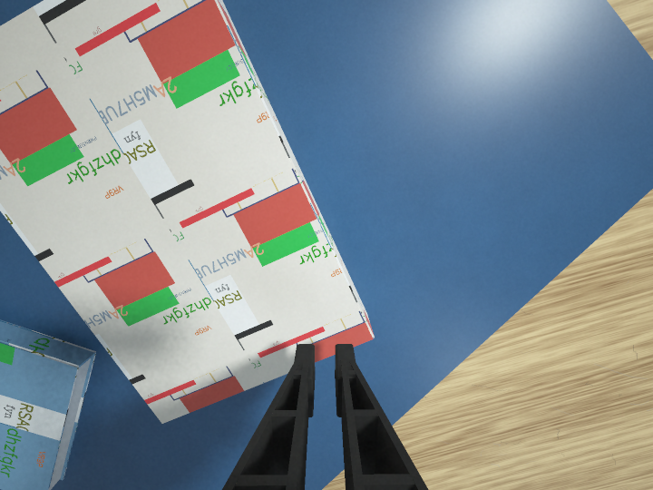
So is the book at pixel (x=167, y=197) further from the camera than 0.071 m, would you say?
Yes.
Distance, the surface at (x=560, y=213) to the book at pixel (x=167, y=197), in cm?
23.0 cm.
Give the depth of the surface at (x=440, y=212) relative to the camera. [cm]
17.7 cm.
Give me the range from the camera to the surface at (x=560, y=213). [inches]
7.0 in.
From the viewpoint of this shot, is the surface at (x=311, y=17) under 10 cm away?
No.
